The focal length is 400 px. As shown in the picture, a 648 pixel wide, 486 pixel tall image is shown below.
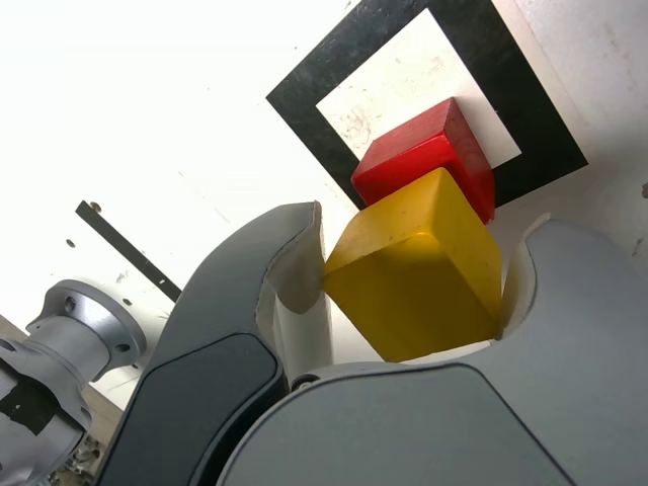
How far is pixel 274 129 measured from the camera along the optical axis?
0.198m

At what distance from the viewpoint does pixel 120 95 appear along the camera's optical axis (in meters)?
0.217

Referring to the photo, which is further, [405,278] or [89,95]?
[89,95]

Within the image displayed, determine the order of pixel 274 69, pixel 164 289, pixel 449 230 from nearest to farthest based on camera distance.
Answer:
pixel 449 230
pixel 274 69
pixel 164 289

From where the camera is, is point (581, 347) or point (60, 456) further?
point (60, 456)

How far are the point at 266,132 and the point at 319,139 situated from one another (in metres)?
0.028

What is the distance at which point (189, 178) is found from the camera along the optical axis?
0.236m

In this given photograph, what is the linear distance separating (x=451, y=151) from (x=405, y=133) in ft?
0.098

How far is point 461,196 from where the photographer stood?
0.409 feet

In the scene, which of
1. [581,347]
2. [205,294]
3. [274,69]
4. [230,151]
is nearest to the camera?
[581,347]

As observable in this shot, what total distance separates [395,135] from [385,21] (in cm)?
4.4

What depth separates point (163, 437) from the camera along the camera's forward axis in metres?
0.061

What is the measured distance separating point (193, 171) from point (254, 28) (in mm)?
91

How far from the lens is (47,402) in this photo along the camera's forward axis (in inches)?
12.34

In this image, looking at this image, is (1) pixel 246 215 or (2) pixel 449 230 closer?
(2) pixel 449 230

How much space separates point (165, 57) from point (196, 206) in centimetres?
8.7

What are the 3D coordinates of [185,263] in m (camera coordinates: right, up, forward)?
(-0.098, -0.015, 0.286)

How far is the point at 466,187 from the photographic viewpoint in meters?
0.139

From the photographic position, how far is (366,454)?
0.051m

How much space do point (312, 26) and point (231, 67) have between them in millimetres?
45

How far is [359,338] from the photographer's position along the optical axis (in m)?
0.269

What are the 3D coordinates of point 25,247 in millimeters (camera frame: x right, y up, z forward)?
(-264, -3, 350)

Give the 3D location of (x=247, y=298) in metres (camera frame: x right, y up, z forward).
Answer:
(-0.015, -0.011, 0.082)
